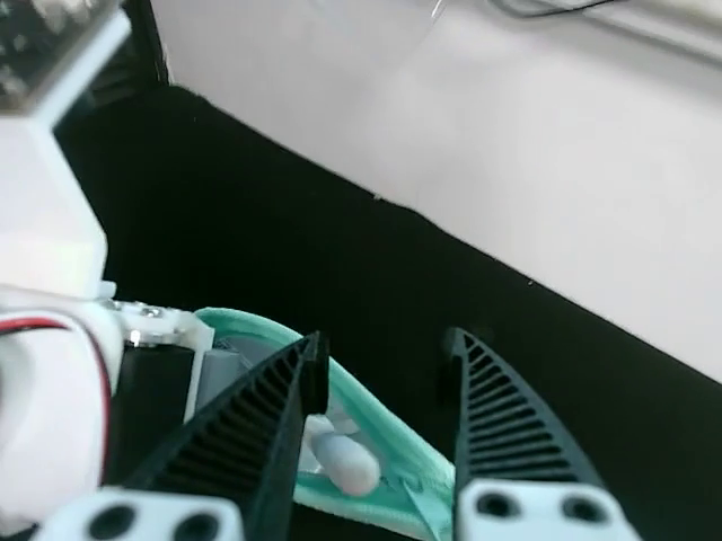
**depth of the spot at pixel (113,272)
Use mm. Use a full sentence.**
The range from the camera to the spot at pixel (113,272) is 493 millimetres.

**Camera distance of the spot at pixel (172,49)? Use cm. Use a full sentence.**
Seen from the camera, the spot at pixel (172,49) lies at a depth of 64.1 centimetres.

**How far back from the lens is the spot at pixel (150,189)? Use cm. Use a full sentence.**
The spot at pixel (150,189) has a depth from the camera of 57.5 centimetres.

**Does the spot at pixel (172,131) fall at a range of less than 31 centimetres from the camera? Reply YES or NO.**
NO

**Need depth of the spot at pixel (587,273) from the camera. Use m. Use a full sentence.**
In this image, the depth of the spot at pixel (587,273) is roughly 0.438 metres.

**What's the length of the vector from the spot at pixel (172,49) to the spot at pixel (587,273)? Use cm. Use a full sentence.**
The distance of the spot at pixel (172,49) from the spot at pixel (587,273) is about 54.7 centimetres.

